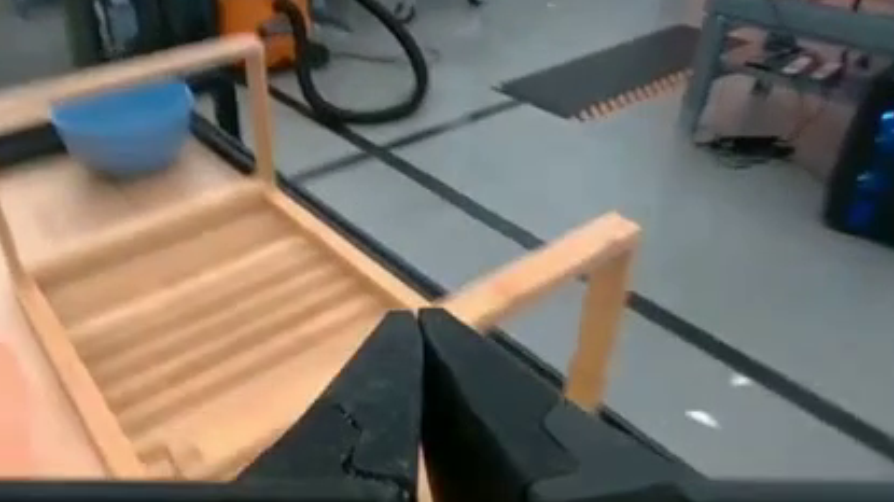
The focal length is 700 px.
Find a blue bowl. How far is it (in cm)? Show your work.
Location: (113, 136)
Opposite edges: (66, 146), (188, 120)
Span in pixels = sqrt((188 - 66)^2 + (146 - 120)^2) = 125 px
True span: about 12.7 cm
Depth = focal length * true span / span in pixels = 700 * 12.7 / 125 = 71.1 cm
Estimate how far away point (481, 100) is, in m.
2.918
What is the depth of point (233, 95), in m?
0.891
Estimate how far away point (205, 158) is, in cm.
77.4
